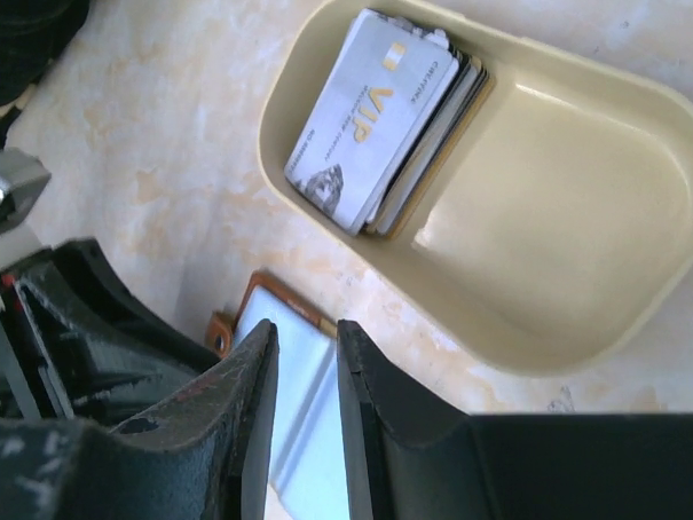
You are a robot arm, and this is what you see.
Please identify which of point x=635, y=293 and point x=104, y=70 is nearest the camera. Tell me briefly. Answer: Point x=635, y=293 sits closer.
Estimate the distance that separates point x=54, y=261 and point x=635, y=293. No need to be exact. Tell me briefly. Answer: I'd say 11 inches.
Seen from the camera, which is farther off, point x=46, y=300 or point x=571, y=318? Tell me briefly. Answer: I think point x=46, y=300.
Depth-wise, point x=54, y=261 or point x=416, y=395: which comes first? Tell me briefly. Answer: Point x=416, y=395, I think.
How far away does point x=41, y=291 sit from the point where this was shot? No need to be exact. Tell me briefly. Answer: Around 10 inches.
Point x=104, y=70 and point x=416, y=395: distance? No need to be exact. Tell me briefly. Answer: 18 inches or so.
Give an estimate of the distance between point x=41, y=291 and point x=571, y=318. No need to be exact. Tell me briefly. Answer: It comes to 10 inches.
